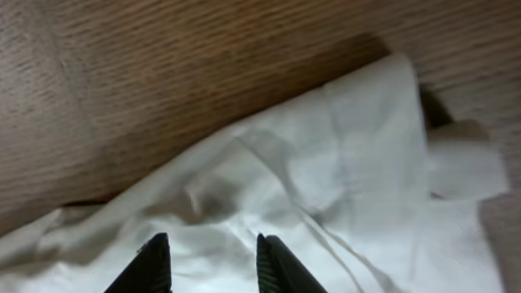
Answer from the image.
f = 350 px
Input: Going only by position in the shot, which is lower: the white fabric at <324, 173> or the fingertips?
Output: The fingertips
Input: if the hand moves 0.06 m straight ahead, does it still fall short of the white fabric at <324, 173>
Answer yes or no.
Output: No
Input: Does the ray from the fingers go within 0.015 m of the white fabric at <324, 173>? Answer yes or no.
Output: No
